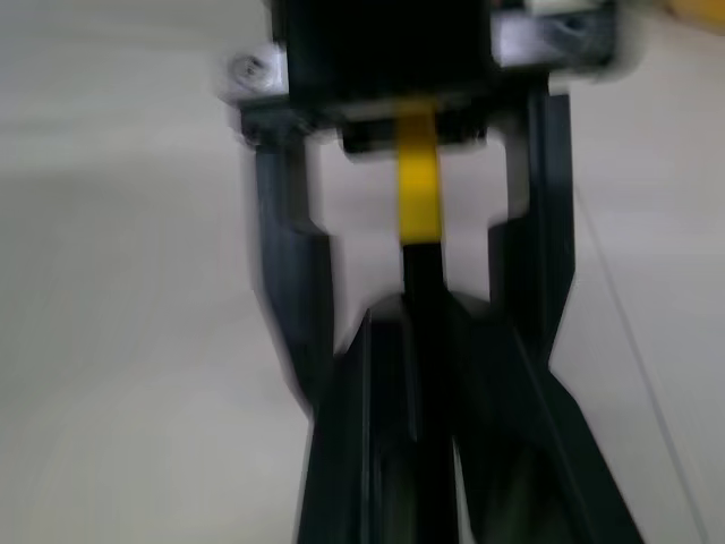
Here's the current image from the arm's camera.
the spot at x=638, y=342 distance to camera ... 245 mm.
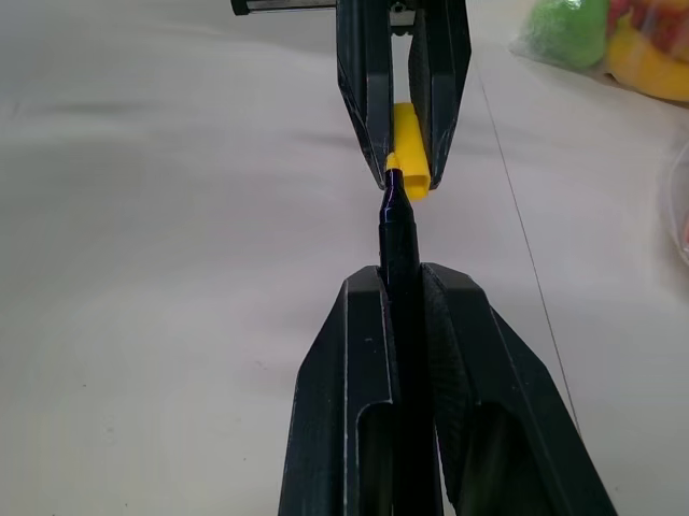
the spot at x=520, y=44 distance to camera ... 447 mm.
